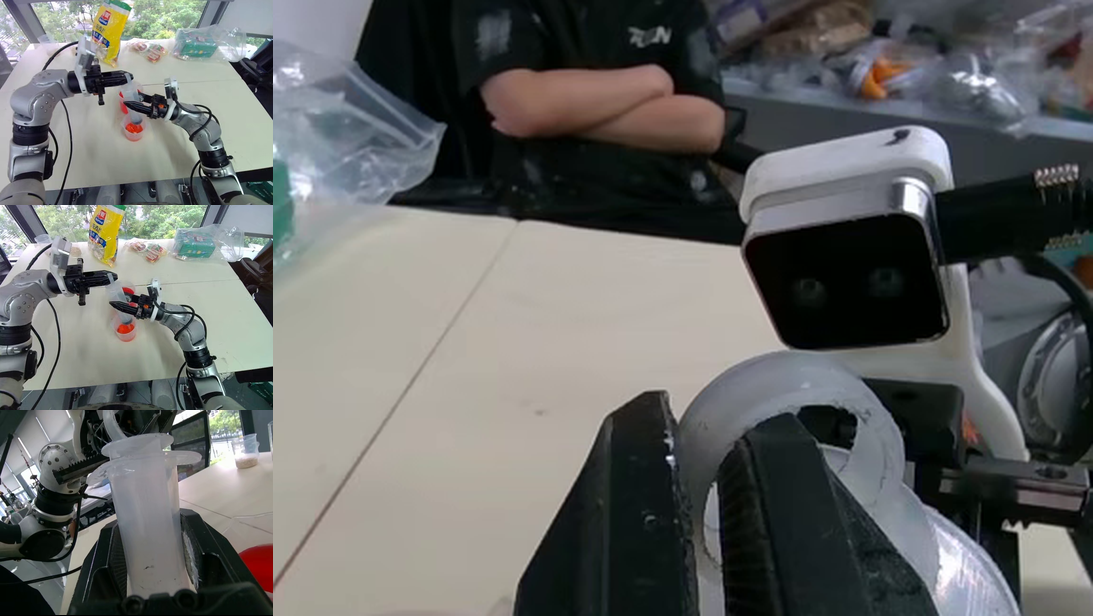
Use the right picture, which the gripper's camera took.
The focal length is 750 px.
(1) depth from camera for the person located at <583, 55>
Solution: Approximately 40 inches.
(2) What's the camera depth reading for pixel <645, 21>?
Solution: Approximately 41 inches.
(3) From the camera's point of view, which is nearer: pixel <816, 394> or pixel <932, 561>?
Solution: Pixel <816, 394>.
